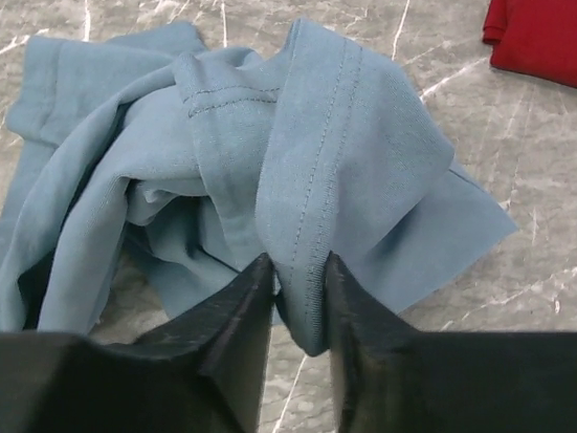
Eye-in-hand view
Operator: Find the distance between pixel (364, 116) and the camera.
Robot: 14.9 cm
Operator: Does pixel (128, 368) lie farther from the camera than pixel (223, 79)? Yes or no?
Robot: no
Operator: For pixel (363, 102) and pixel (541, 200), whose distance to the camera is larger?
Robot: pixel (541, 200)
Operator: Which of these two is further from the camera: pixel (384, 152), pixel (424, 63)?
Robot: pixel (424, 63)
